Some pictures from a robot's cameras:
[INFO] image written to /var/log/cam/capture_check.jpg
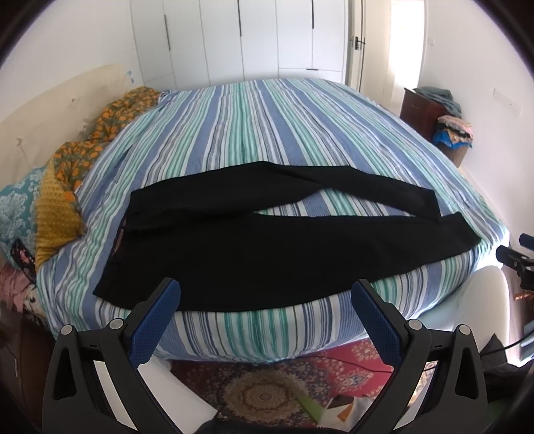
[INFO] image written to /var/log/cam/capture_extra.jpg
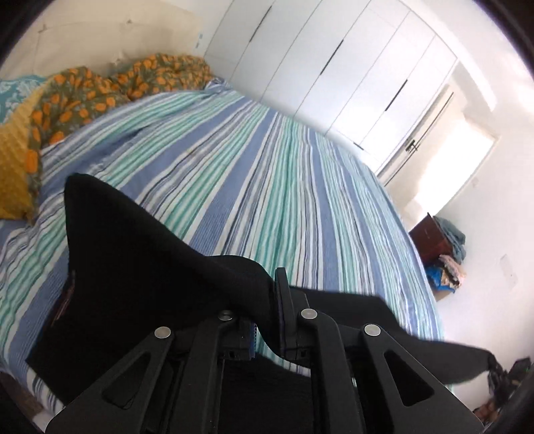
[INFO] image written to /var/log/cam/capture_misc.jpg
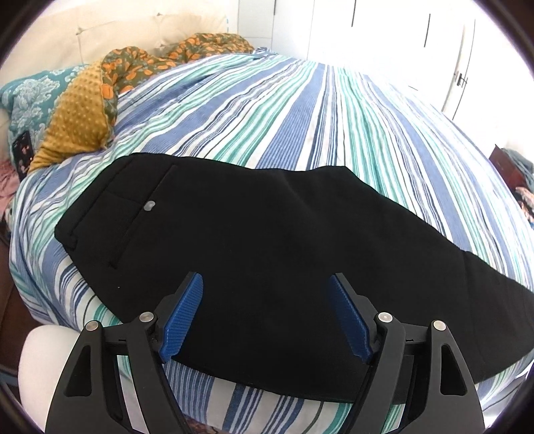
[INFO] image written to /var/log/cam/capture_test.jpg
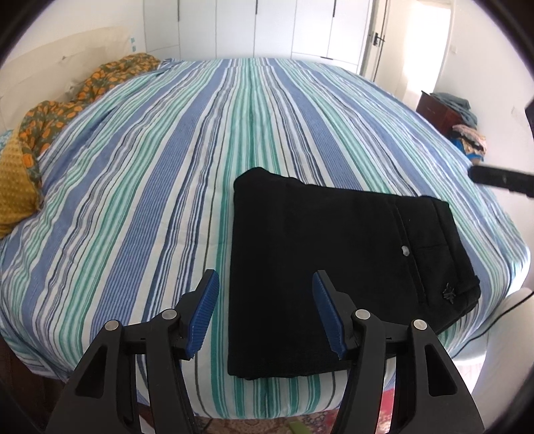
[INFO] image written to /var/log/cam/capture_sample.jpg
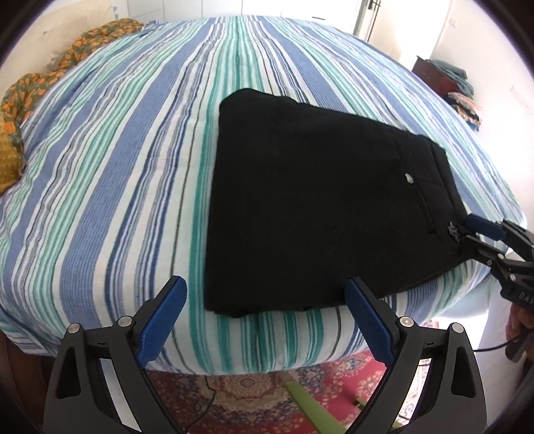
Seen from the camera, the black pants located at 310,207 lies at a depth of 140 mm.
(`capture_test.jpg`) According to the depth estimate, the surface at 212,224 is 261 mm from the camera.
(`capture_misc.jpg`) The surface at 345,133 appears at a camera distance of 370 mm.
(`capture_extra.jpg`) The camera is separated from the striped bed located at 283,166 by 795 mm.
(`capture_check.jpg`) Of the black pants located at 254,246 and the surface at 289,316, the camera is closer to the surface at 289,316.
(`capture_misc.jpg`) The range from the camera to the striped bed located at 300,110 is 419 mm.
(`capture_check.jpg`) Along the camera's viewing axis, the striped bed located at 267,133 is 717 mm out.
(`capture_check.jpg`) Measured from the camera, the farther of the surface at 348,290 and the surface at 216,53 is the surface at 216,53.
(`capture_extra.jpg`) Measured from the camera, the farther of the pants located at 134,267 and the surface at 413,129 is the surface at 413,129.
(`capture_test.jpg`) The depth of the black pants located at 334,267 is 209 mm.
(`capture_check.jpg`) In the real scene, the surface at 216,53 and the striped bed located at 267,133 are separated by 1859 mm, point to point.
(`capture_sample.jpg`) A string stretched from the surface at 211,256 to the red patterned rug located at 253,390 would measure 572 mm.
